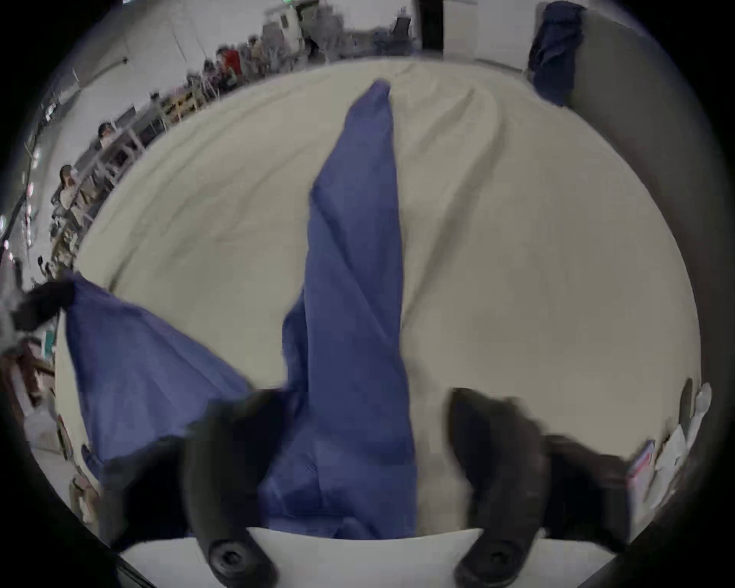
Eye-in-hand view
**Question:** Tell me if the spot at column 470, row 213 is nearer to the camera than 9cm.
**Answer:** no

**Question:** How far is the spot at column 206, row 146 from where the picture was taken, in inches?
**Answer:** 10.6in

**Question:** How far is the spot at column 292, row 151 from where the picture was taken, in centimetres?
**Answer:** 21.2cm

